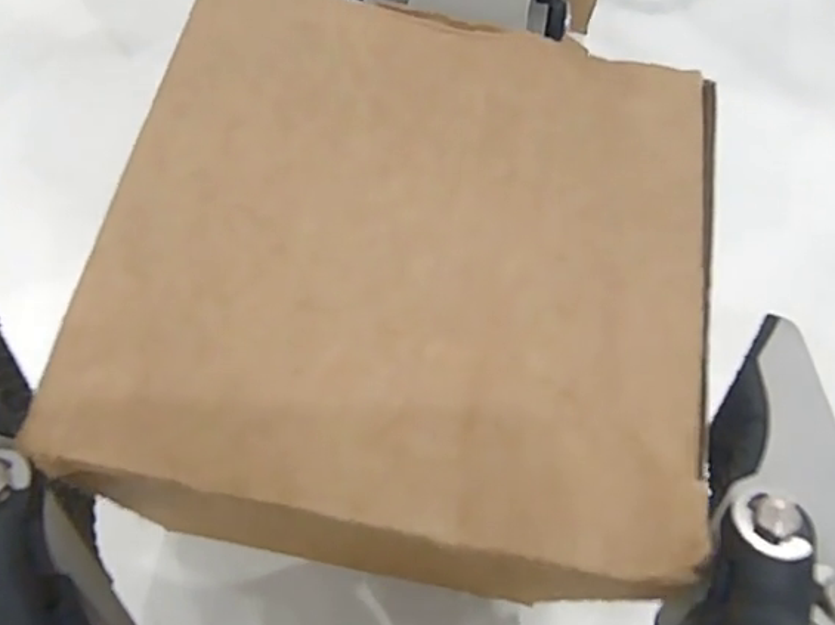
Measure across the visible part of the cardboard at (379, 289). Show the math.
True span ~ 8.4 cm
Edges: (103, 225), (702, 364)
Span in pixels = sqrt((702 - 103)**2 + (364 - 225)**2) = 615 px
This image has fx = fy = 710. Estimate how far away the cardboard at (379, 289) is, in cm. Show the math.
Depth = focal length * true span / span in pixels = 710 * 8.4 / 615 = 9.7 cm
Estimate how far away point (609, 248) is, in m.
0.102
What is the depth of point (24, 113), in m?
0.192
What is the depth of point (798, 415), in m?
0.097
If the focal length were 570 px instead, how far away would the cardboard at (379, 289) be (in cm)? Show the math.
Depth = focal length * true span / span in pixels = 570 * 8.4 / 615 = 7.8 cm
